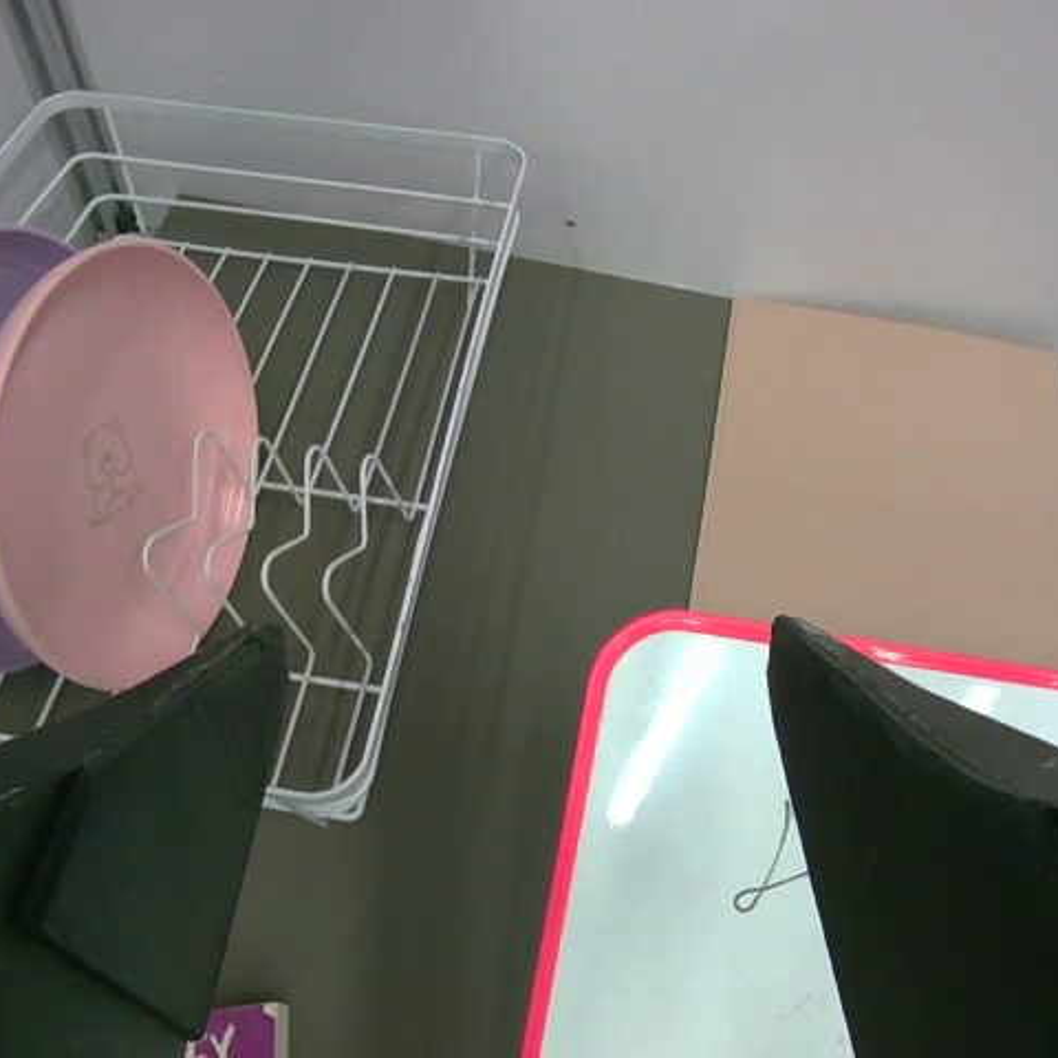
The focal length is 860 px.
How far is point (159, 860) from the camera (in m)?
0.099
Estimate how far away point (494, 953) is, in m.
0.388
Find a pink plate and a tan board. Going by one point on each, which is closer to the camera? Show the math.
Pink plate: pixel (117, 362), depth: about 38.3 cm
Tan board: pixel (895, 479), depth: about 54.5 cm
Depths: 38.3 < 54.5
Closer to the camera: pink plate
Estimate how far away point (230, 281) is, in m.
0.587
